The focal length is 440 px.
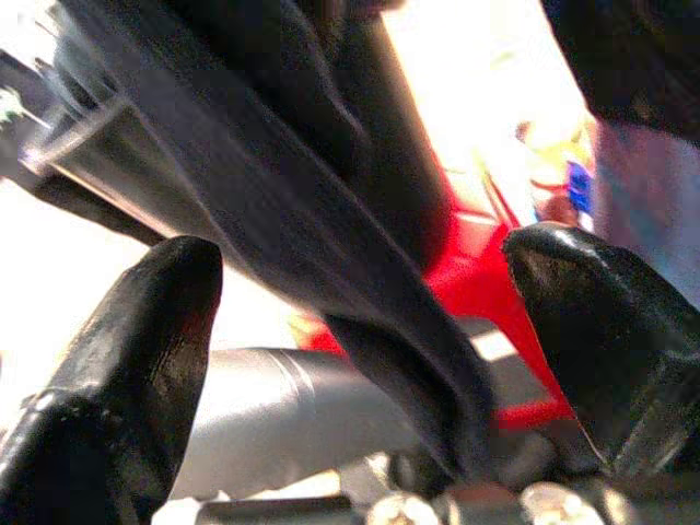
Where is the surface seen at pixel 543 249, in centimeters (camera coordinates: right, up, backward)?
(3.8, 0.2, -8.8)

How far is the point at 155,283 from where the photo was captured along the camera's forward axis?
72 mm

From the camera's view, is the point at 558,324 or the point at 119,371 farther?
the point at 558,324

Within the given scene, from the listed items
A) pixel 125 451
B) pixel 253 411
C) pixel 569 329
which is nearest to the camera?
pixel 125 451

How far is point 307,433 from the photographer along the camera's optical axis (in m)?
0.281

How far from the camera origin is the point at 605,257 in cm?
7.6

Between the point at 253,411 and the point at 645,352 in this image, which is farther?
the point at 253,411

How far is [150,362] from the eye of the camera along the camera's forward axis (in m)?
0.062

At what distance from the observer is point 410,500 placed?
61mm

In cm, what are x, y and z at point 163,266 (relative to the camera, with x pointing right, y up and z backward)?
(-3.2, -0.1, -7.7)

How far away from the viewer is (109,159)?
1.077ft

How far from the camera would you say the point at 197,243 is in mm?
88

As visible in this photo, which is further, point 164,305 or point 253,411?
point 253,411

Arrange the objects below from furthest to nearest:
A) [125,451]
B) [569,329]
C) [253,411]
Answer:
[253,411] > [569,329] > [125,451]

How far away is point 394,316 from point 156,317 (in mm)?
45

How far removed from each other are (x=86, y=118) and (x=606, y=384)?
343mm

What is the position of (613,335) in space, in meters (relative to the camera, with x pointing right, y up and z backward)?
(0.041, -0.012, -0.069)

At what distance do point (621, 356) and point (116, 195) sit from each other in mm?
381

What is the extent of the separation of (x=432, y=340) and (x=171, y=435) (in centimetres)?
5.2

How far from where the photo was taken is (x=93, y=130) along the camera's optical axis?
0.303m

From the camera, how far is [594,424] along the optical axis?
0.246ft

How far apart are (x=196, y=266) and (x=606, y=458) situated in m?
0.077
